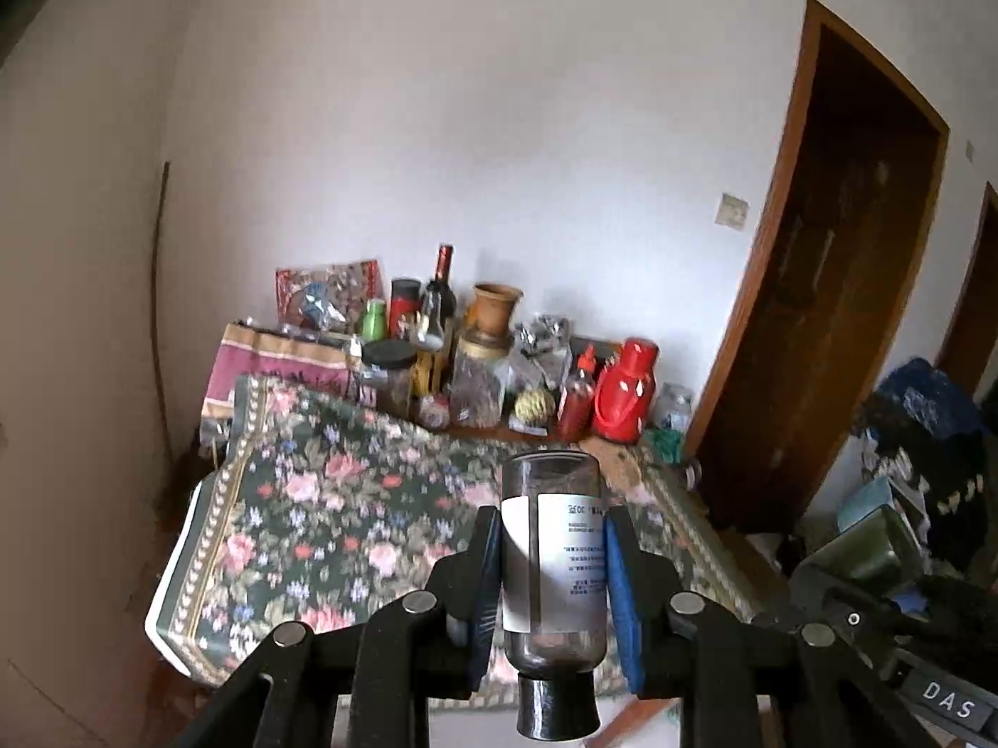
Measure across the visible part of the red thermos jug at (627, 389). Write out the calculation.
Real size: about 10.5 cm
Edges: (597, 382), (652, 396)
Size in the image = sqrt((652 - 597)^2 + (396 - 382)^2) = 57 px
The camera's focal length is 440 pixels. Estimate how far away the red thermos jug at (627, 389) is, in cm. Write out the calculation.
Depth = focal length * real size / size in the image = 440 * 10.5 / 57 = 81.1 cm
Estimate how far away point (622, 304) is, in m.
1.07
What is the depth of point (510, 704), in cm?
43.4
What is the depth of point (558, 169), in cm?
86.3
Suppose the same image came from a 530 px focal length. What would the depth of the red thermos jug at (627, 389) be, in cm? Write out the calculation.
Depth = focal length * real size / size in the image = 530 * 10.5 / 57 = 97.6 cm
